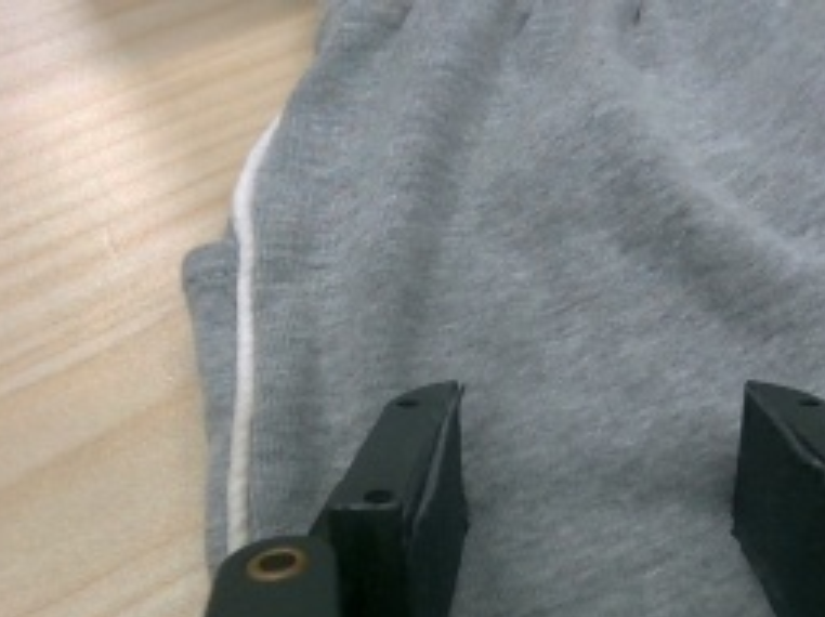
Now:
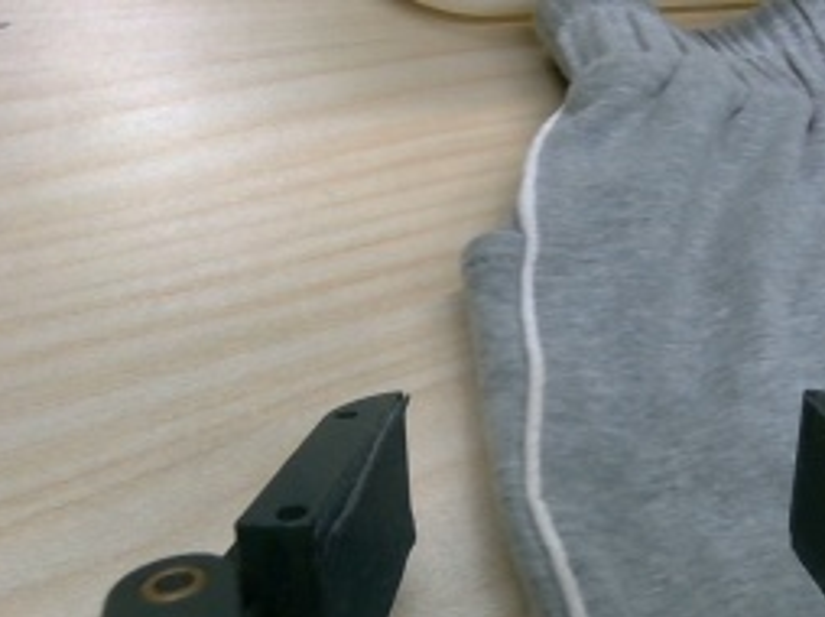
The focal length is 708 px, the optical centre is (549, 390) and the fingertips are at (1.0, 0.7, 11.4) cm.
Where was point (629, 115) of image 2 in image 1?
[365, 55]
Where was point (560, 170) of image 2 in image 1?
[288, 143]
